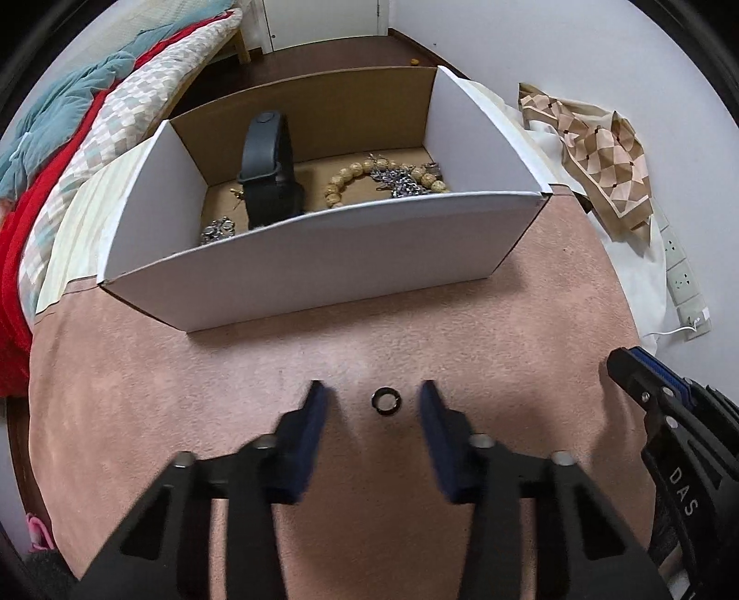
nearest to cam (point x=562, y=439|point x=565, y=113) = Point x=562, y=439
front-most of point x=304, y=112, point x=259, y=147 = Point x=259, y=147
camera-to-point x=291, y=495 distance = 6 centimeters
